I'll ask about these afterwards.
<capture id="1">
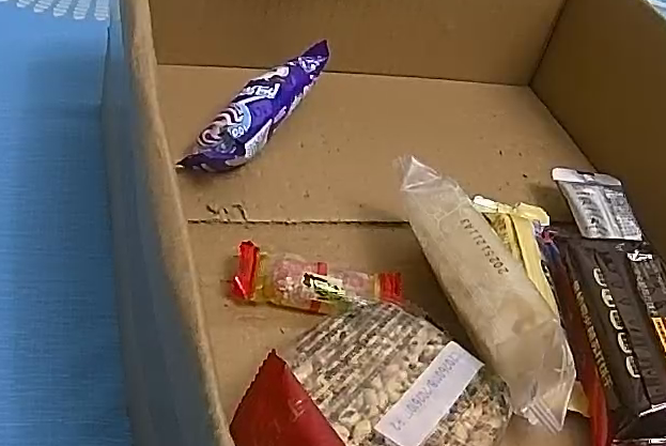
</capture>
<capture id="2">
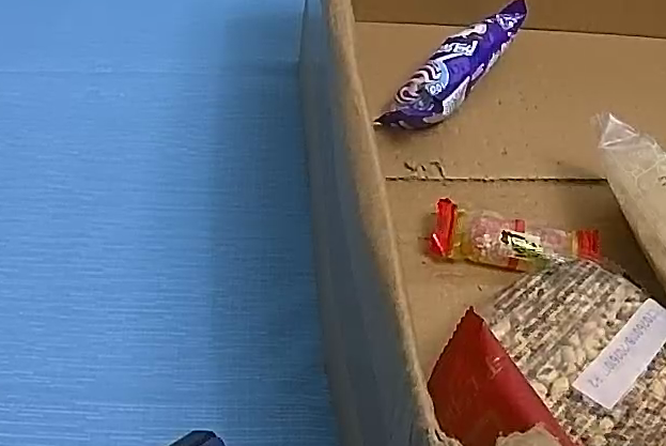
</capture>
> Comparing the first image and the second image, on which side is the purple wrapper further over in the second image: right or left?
right
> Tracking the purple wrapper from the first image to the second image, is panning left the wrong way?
yes
